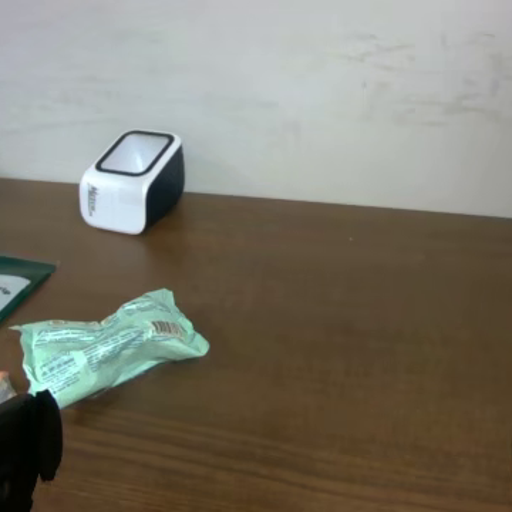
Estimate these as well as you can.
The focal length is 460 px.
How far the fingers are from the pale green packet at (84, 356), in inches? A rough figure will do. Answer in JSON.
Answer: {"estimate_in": 10}
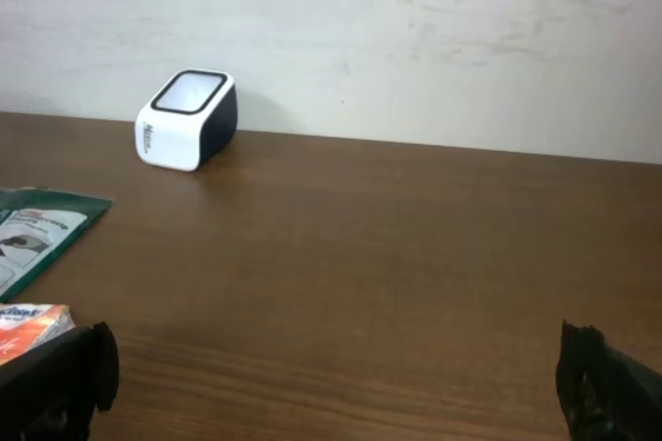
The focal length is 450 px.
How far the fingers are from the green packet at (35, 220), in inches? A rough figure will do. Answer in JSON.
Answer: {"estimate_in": 16}
